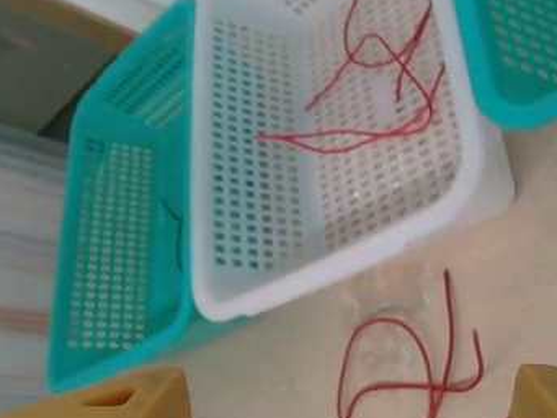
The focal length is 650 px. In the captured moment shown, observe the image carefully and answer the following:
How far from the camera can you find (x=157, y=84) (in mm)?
759

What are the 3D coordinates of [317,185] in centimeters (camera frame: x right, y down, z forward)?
(3.6, -2.1, 56.9)

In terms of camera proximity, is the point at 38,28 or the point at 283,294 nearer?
the point at 283,294

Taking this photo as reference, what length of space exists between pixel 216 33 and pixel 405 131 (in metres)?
0.217

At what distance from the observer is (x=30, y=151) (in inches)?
39.12

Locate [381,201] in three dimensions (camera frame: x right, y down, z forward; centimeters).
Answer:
(8.2, -0.6, 50.5)

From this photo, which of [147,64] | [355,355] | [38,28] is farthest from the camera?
[38,28]

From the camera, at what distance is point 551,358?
1.230 feet

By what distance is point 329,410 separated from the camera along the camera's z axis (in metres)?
0.510

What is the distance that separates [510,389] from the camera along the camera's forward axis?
1.286 feet

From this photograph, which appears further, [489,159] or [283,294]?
[283,294]

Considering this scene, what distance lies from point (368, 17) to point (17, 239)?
62.9 cm

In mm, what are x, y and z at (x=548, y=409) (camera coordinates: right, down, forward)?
(33, 24, 77)

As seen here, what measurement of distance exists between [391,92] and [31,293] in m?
0.638

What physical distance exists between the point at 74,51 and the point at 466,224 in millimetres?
692

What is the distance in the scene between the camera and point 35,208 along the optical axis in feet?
3.233

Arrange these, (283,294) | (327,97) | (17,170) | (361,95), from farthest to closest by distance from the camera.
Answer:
1. (17,170)
2. (327,97)
3. (361,95)
4. (283,294)

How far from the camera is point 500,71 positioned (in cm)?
33.1

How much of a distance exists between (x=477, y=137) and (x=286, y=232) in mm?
251

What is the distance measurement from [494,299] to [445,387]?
0.068 m

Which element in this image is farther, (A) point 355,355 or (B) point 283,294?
(A) point 355,355

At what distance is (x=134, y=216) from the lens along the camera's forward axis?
0.789 m

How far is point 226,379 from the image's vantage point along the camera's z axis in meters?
0.625
